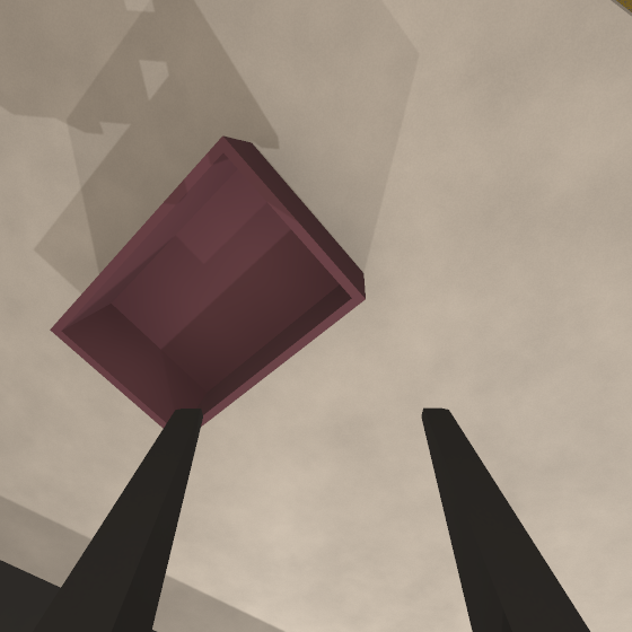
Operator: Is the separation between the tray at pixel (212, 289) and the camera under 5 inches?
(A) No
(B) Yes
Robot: A
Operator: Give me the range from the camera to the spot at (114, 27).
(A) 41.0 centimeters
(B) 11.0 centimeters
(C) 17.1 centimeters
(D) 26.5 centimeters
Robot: C
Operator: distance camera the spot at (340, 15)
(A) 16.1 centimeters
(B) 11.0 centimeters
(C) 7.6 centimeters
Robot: A
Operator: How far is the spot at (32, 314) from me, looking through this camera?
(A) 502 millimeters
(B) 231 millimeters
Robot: B
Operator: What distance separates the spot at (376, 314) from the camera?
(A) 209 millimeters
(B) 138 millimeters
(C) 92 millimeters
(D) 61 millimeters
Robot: A
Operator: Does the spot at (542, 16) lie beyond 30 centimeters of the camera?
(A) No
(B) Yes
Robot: A
